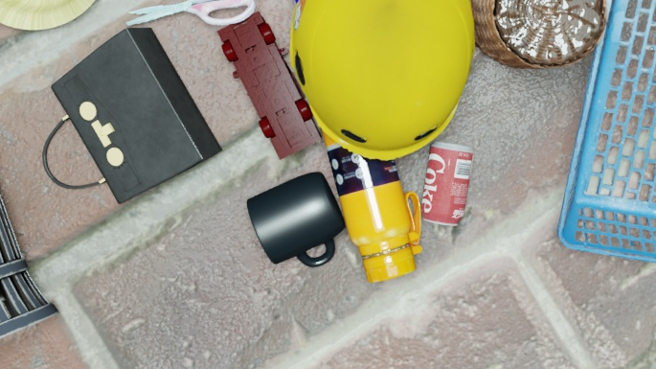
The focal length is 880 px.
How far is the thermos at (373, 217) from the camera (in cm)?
104.6
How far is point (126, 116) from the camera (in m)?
1.028
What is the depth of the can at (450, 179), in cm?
107.1
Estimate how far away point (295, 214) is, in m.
1.014
